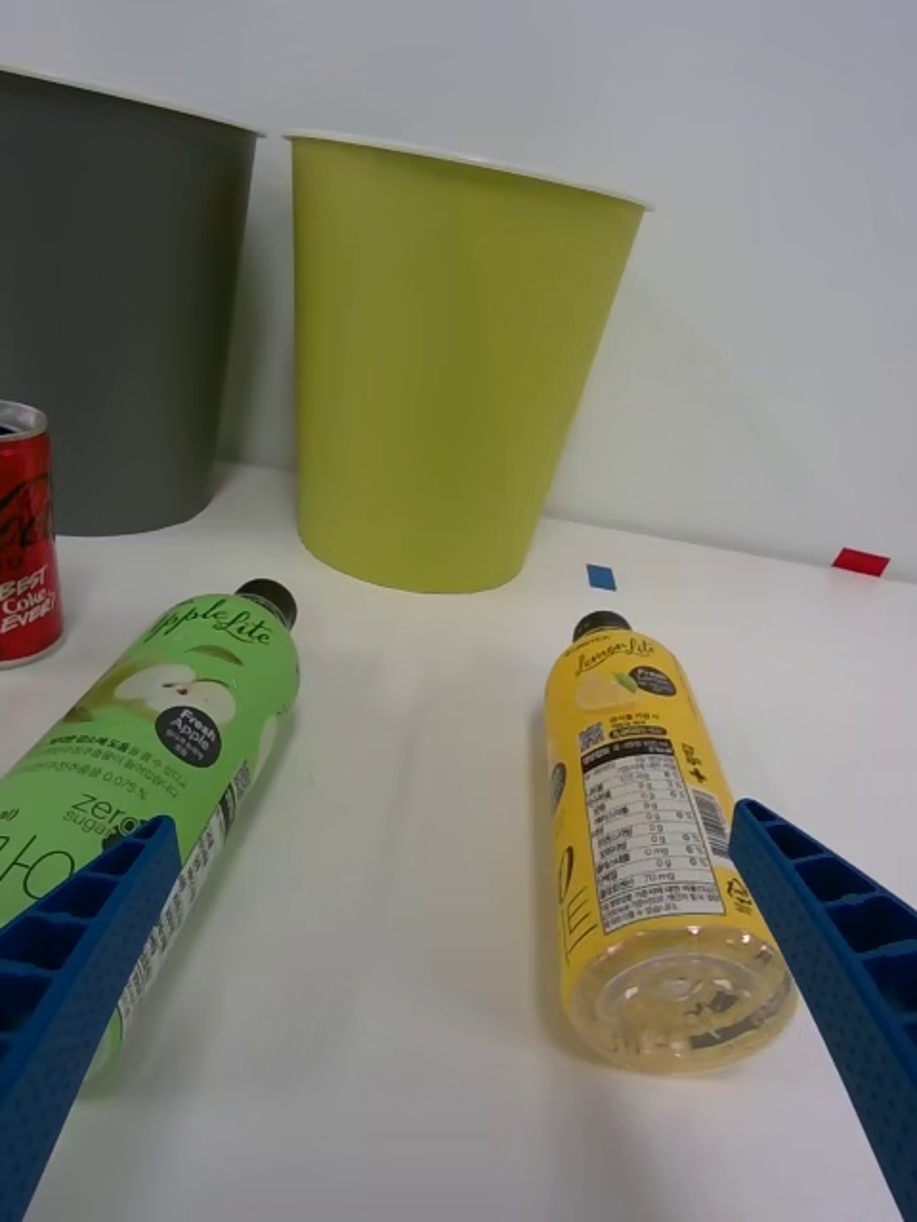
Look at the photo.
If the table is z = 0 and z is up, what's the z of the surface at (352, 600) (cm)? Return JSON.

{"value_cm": 0.0}

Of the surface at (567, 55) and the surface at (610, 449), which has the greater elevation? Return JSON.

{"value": "surface at (567, 55)"}

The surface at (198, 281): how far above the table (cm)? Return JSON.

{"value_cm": 14.9}

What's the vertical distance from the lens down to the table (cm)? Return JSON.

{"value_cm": 20.9}

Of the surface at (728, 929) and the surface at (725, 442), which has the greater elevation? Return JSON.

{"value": "surface at (725, 442)"}

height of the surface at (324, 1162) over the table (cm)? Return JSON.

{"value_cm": 0.0}

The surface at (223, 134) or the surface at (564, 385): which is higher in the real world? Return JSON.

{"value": "surface at (223, 134)"}

